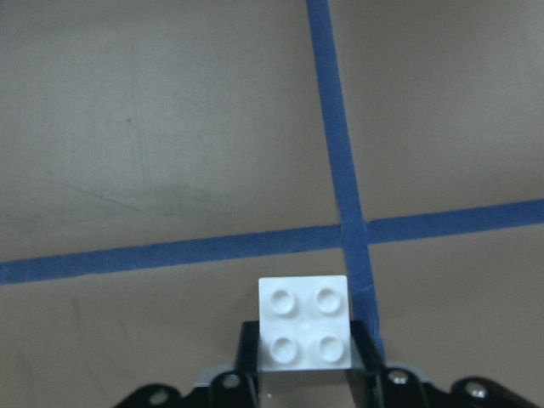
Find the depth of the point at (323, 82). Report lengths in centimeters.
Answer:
17.6cm
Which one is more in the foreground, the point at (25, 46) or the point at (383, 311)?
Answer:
The point at (383, 311)
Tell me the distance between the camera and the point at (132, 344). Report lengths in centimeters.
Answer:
16.2cm
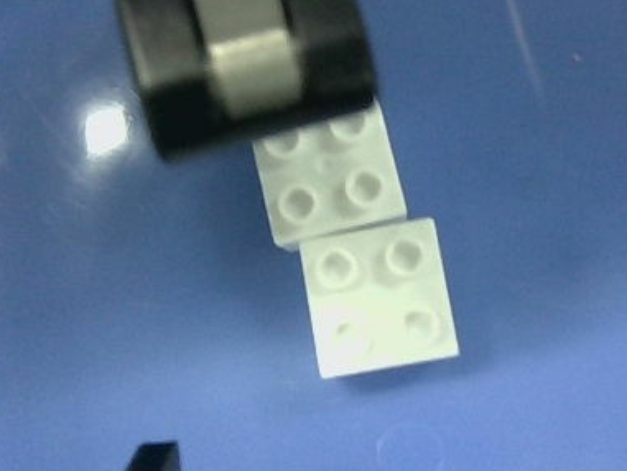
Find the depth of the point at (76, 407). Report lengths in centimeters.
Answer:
20.2cm
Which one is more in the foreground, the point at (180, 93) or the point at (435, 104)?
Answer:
The point at (180, 93)
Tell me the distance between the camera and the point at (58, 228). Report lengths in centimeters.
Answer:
20.8cm
